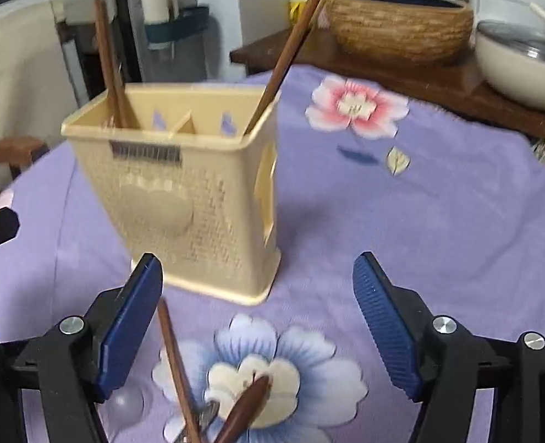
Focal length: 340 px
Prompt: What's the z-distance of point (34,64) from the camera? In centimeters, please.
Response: Approx. 77.4 cm.

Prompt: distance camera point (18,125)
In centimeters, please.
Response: Approx. 81.7 cm.

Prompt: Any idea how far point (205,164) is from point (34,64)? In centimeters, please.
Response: Approx. 101.8 cm.

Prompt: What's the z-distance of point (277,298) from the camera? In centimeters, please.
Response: Approx. 27.7 cm.

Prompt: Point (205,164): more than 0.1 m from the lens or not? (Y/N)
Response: Y.

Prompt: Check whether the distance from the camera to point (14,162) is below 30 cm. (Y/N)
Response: N.

